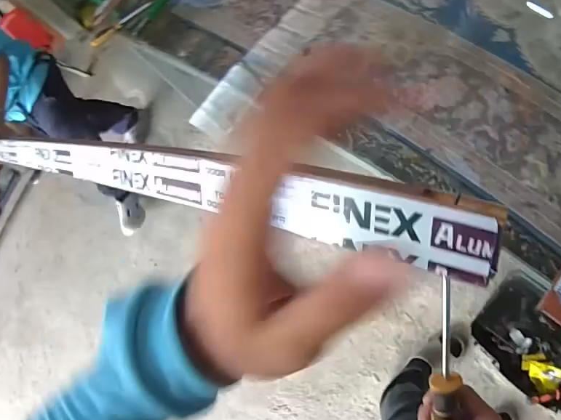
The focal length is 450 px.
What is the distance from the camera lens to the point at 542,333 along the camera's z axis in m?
1.12

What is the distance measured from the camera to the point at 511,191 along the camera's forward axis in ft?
2.24

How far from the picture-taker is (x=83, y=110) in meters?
1.80

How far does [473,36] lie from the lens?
0.80m

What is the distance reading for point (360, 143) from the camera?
2.684ft

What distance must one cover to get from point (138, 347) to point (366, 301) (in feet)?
0.42

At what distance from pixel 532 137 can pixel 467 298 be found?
765mm

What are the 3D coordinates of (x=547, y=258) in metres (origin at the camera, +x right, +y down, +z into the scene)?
(0.426, 0.066, 0.627)

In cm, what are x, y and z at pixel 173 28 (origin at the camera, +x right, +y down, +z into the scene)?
(-31.4, -51.7, 117.0)

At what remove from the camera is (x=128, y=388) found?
21.3 centimetres

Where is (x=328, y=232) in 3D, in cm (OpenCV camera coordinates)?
(3.9, 1.8, 36.6)

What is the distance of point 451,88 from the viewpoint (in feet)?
2.57

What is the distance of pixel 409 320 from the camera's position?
54.07 inches

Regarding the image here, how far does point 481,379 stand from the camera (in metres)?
1.22
